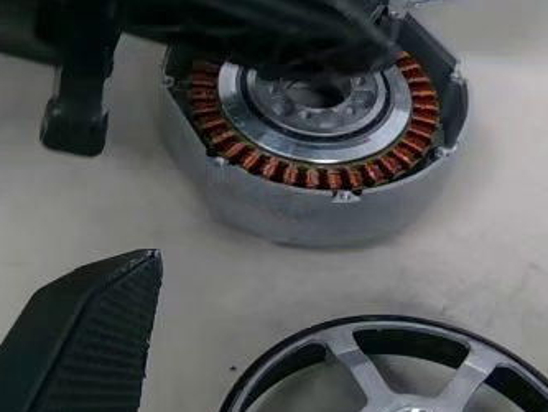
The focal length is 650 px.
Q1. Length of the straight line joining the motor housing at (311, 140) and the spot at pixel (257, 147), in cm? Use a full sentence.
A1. A straight line from the motor housing at (311, 140) to the spot at pixel (257, 147) would be 1.6 centimetres long.

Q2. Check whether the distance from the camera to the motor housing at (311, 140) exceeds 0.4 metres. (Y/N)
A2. N.

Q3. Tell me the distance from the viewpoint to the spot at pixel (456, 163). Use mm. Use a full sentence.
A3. Looking through the camera, the spot at pixel (456, 163) is about 218 millimetres away.

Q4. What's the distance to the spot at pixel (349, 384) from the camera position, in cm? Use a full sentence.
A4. From where the picture was taken, the spot at pixel (349, 384) is about 16.8 centimetres away.

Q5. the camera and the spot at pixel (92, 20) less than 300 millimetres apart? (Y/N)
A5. Y.

